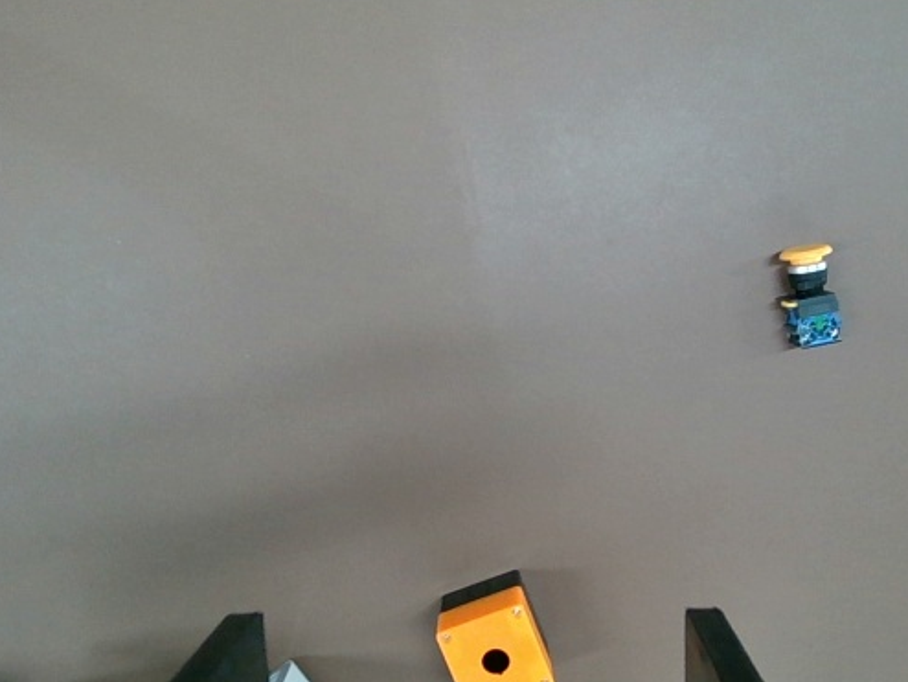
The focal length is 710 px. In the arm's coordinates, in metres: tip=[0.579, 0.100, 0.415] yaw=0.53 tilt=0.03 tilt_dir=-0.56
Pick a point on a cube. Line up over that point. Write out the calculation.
Cube: at (493, 657)
Spot straight below the gripper: (497, 366)
Gap right in the image: about -0.007 m
Gap up in the image: about -0.225 m
Image right, in the arm's axes = (cos(yaw), sin(yaw)) = (cos(0.53), sin(0.53)) = (0.863, 0.506)
Image up, in the arm's axes = (-sin(yaw), cos(yaw)) = (-0.506, 0.863)
Move = gap right * image right + gap up * image up = -0.007 * (0.863, 0.506) + (-0.225) * (-0.506, 0.863) = (0.108, -0.198) m
Target = tip + move = (0.579, 0.100) + (0.108, -0.198) = (0.687, -0.098) m
Length of the move = sqrt(0.108^2 + (-0.198)^2) = 0.226 m
Already lined up (within 0.02 m)? 0.226 >= 0.02, so no
